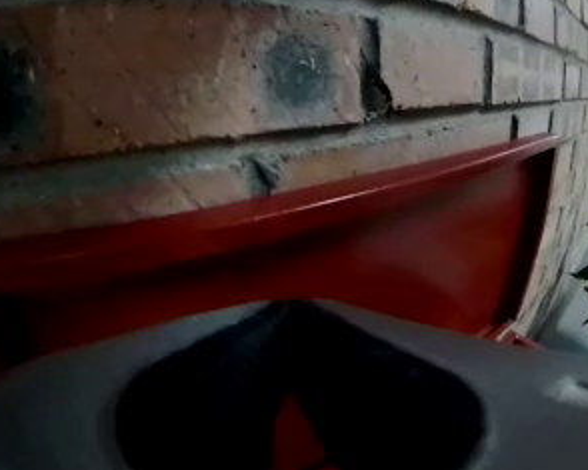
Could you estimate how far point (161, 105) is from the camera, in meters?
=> Its depth is about 0.087 meters.
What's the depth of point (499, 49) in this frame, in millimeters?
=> That's 173 millimeters.
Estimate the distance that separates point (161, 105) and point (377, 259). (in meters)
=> I get 0.117 meters.
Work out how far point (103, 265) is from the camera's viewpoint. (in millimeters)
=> Looks like 80 millimeters.
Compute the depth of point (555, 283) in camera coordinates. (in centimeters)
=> Roughly 65.0 centimeters from the viewpoint.
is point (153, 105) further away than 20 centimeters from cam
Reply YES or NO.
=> NO.
